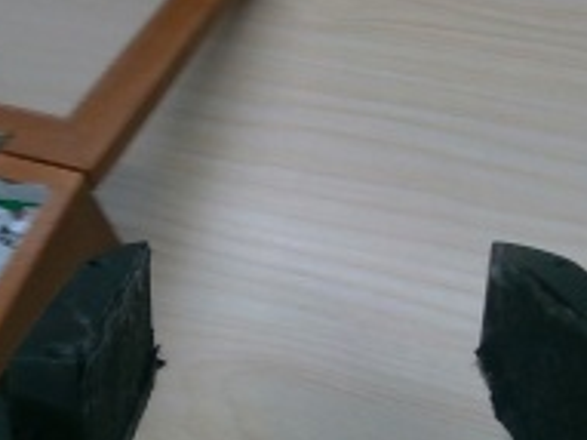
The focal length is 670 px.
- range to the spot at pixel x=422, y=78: 0.26 m
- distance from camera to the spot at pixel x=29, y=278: 0.17 m
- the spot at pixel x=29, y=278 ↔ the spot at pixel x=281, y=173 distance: 0.10 m
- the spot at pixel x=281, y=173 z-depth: 0.24 m
